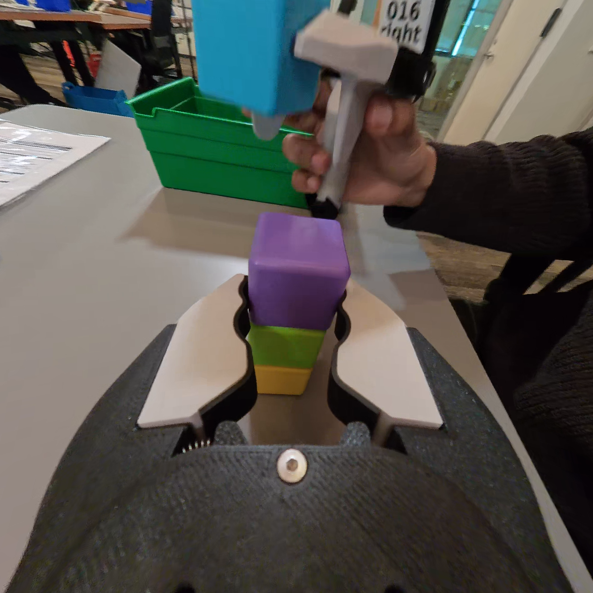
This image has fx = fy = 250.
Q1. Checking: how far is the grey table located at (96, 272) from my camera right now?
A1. 246 mm.

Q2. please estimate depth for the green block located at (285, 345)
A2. 135 mm.

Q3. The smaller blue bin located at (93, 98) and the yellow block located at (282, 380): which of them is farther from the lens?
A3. The smaller blue bin.

